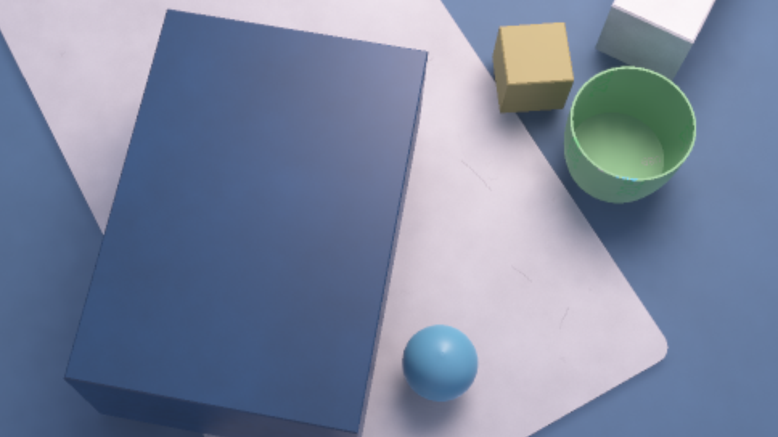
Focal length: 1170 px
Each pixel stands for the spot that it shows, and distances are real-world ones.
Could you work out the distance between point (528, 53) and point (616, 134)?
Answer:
About 7 cm.
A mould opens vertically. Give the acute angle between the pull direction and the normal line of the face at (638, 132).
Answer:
About 1°.
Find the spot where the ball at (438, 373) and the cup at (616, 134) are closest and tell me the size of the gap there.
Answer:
About 11 cm.
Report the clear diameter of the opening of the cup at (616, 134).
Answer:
About 7 cm.
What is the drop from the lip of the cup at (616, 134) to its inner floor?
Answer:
About 5 cm.
